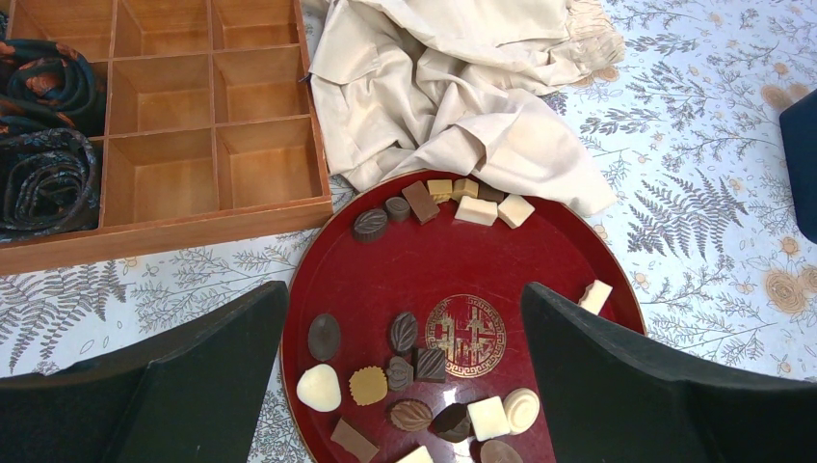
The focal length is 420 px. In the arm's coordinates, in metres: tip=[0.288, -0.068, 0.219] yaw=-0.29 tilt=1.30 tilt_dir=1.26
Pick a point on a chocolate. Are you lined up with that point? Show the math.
Chocolate: pixel (325, 328)
Going straight down, the gripper lands at: (382, 362)
Error right in the picture ≈ -0.046 m
Error up in the picture ≈ 0.023 m
Picture right, in the arm's axes = (cos(yaw), sin(yaw)) = (cos(-0.29), sin(-0.29)) = (0.958, -0.286)
Picture up, in the arm's axes = (-sin(yaw), cos(yaw)) = (0.286, 0.958)
Move = error right × picture right + error up × picture up = -0.046 × (0.958, -0.286) + 0.023 × (0.286, 0.958) = (-0.037, 0.035) m
New position = tip + move = (0.288, -0.068) + (-0.037, 0.035) = (0.251, -0.033) m
Distance to move = √((-0.037)² + 0.035²) = 0.051 m
Lined up (within 0.02 m)? 0.051 ≥ 0.02, so no
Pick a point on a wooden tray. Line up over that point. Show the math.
Wooden tray: pixel (446, 269)
Going straight down, the gripper lands at: (382, 362)
Error right in the picture ≈ 0.054 m
Error up in the picture ≈ 0.082 m
Picture right, in the arm's axes = (cos(yaw), sin(yaw)) = (cos(-0.29), sin(-0.29)) = (0.958, -0.286)
Picture up, in the arm's axes = (-sin(yaw), cos(yaw)) = (0.286, 0.958)
Move = error right × picture right + error up × picture up = 0.054 × (0.958, -0.286) + 0.082 × (0.286, 0.958) = (0.075, 0.063) m
New position = tip + move = (0.288, -0.068) + (0.075, 0.063) = (0.363, -0.005) m
Distance to move = √(0.075² + 0.063²) = 0.098 m
Lined up to begin with (within 0.02 m)? 0.098 ≥ 0.02, so no
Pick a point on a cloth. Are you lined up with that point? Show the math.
Cloth: pixel (49, 161)
Going straight down, the gripper lands at: (382, 362)
Error right in the picture ≈ -0.272 m
Error up in the picture ≈ 0.142 m
Picture right, in the arm's axes = (cos(yaw), sin(yaw)) = (cos(-0.29), sin(-0.29)) = (0.958, -0.286)
Picture up, in the arm's axes = (-sin(yaw), cos(yaw)) = (0.286, 0.958)
Move = error right × picture right + error up × picture up = -0.272 × (0.958, -0.286) + 0.142 × (0.286, 0.958) = (-0.220, 0.214) m
New position = tip + move = (0.288, -0.068) + (-0.220, 0.214) = (0.068, 0.146) m
Distance to move = √((-0.220)² + 0.214²) = 0.307 m
Lined up (within 0.02 m)? 0.307 ≥ 0.02, so no
